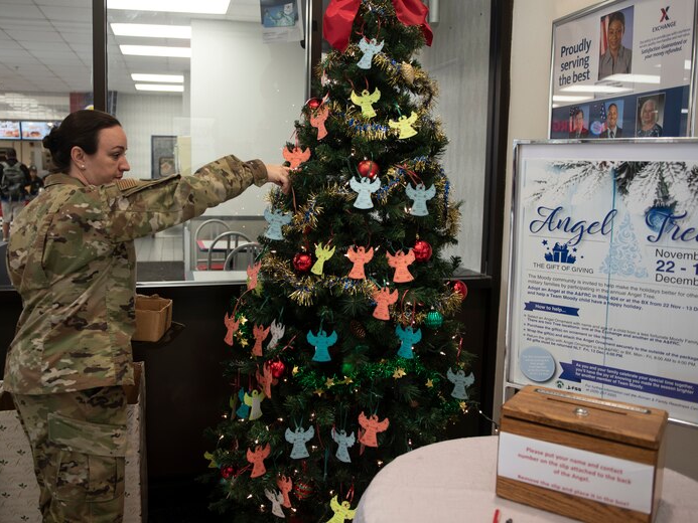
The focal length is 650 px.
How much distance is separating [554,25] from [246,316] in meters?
1.76

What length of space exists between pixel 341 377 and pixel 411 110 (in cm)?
93

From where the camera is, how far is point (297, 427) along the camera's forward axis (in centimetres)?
223

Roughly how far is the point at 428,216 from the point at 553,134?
90cm

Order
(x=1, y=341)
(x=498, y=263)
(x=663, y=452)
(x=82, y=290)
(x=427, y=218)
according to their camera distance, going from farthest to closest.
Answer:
1. (x=498, y=263)
2. (x=1, y=341)
3. (x=427, y=218)
4. (x=82, y=290)
5. (x=663, y=452)

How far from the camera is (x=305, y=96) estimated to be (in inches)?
120

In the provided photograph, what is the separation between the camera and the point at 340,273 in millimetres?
2180

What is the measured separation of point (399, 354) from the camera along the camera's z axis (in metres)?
2.21

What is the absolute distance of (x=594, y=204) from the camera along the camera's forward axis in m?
1.86

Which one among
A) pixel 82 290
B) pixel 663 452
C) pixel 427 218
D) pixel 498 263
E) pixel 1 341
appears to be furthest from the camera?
pixel 498 263

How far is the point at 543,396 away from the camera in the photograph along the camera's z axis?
4.22 ft

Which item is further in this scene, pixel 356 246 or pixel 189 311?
pixel 189 311

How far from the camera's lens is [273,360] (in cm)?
227

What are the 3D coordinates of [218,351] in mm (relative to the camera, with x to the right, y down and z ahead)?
(-585, 403, 2936)

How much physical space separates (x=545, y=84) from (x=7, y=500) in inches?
106

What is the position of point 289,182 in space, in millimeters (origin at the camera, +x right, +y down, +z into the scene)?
(-197, -262, 2177)

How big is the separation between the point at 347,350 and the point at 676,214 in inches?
42.3

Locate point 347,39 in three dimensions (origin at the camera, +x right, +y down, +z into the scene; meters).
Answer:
(0.00, -0.74, 2.18)

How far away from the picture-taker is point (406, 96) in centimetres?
219

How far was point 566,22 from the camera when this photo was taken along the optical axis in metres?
2.67

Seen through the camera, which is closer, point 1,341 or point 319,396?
point 319,396

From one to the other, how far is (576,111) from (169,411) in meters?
2.15

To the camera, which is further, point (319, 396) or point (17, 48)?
point (17, 48)
